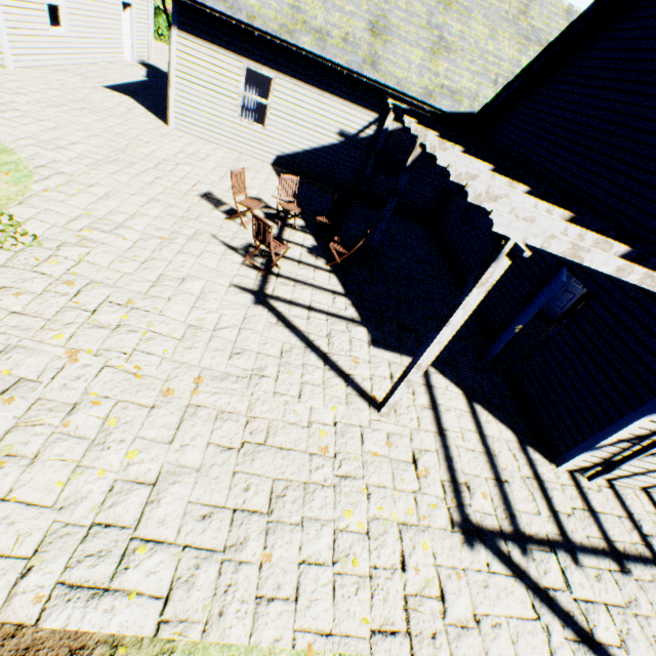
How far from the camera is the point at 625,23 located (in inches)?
257

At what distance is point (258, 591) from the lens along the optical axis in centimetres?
301

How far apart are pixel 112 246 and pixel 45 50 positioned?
11409 millimetres

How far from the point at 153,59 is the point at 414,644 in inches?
997

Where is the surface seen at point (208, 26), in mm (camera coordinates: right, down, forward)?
(-3453, -8729, 9484)

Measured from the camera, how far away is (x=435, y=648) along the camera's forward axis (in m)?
3.14

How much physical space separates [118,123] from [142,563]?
11.9m

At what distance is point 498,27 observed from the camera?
11.5 meters

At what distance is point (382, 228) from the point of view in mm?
8070

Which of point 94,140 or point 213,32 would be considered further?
point 213,32

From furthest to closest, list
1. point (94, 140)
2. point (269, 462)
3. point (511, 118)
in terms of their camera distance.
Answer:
point (511, 118)
point (94, 140)
point (269, 462)

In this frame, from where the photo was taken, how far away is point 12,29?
32.7ft

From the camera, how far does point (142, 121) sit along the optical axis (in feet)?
35.3

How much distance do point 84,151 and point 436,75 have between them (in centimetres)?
1046

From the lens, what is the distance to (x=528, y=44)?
1173cm

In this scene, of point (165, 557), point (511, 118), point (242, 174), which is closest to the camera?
point (165, 557)

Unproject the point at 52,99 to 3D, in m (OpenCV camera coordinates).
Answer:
(-8.07, -6.69, 9.62)

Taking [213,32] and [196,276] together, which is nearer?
[196,276]

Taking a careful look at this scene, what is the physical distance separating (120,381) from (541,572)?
5.69 m

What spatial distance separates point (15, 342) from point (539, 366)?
819 cm

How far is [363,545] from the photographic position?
3.59m

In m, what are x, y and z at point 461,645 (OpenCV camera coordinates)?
(1.32, 3.12, 3.23)

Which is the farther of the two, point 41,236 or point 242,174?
point 242,174
